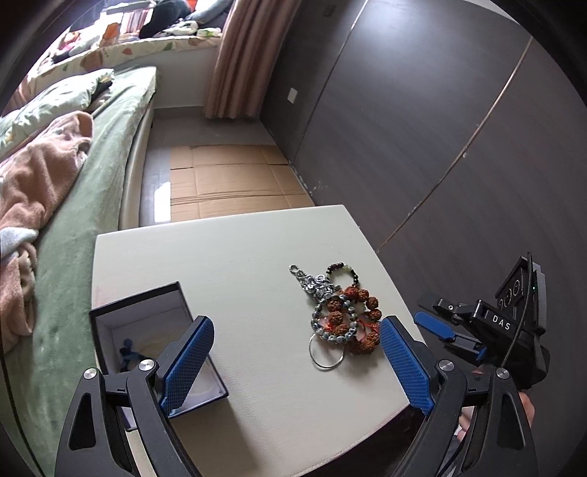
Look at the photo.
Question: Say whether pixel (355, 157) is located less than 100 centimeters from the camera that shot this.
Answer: yes

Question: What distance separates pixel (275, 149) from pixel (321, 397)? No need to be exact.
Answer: 139 centimeters

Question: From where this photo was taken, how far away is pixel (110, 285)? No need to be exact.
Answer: 21 centimeters

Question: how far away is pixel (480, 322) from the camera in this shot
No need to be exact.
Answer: 13 centimeters

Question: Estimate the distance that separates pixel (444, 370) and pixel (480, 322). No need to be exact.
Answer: 12 centimeters

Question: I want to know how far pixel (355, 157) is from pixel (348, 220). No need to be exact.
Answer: 54 centimeters

